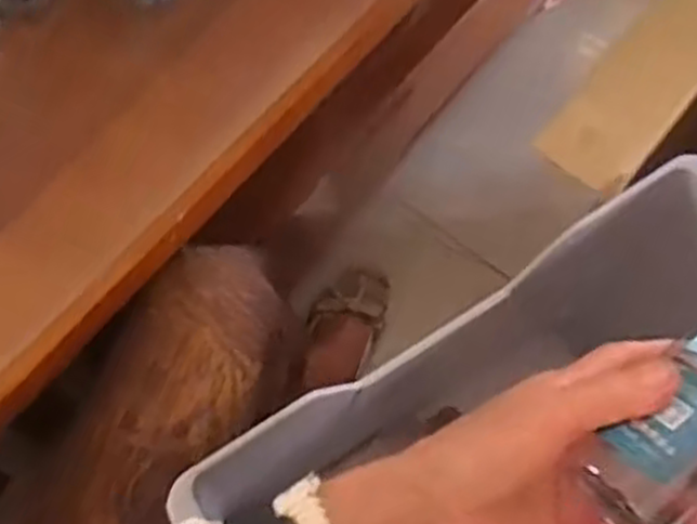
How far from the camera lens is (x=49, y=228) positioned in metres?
0.458

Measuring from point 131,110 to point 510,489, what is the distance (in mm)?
304

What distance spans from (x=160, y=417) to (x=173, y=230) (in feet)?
0.351

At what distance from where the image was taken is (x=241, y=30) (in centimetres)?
53.2

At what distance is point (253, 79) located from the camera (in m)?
0.528

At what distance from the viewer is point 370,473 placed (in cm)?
37.3

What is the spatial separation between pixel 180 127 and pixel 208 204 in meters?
0.058

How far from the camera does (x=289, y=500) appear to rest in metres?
0.355

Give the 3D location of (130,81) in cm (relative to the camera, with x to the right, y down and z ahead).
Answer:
(-13.6, -11.2, 49.5)

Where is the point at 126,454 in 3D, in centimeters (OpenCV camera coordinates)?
(-12.6, 10.9, 45.4)

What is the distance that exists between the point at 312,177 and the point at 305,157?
2.5 cm

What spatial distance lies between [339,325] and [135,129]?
0.430 metres

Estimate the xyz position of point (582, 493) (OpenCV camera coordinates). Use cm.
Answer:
(10.0, 10.2, 38.4)

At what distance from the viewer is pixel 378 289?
2.975 feet

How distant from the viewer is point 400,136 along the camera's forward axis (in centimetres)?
91.3

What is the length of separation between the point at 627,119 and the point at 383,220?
14.58 inches

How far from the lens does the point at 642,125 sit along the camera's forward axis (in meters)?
0.608

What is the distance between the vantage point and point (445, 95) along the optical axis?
3.080ft

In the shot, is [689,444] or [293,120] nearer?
[689,444]
